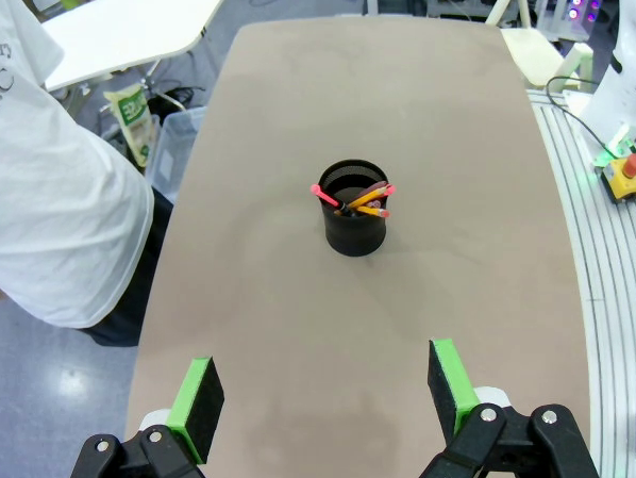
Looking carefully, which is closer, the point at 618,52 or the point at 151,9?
the point at 618,52

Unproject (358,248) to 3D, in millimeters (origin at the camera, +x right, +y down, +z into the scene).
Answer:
(52, 12, 490)

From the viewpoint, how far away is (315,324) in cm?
47.2

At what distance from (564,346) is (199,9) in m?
1.111

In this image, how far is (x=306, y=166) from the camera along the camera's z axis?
0.587m

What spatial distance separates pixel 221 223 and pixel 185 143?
60.46 inches

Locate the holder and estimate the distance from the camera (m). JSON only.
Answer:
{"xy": [357, 220], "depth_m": 0.430}

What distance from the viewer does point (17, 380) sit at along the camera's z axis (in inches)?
57.02

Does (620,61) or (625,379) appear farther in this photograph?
(620,61)

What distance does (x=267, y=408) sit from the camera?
0.429 m

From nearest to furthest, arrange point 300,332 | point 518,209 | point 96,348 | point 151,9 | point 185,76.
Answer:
point 300,332 < point 518,209 < point 151,9 < point 96,348 < point 185,76

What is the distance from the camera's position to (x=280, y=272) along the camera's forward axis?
51.1 cm

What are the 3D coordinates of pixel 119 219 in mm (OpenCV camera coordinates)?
(-345, -35, 613)

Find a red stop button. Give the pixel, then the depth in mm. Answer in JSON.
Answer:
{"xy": [626, 170], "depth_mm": 584}

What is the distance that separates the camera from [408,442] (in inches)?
15.38

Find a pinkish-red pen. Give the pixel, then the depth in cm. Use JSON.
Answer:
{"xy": [325, 197], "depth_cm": 42.6}

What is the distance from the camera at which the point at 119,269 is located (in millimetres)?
632

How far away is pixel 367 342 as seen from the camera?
0.454 metres

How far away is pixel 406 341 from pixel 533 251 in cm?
22.1

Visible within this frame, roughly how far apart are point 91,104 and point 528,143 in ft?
9.488
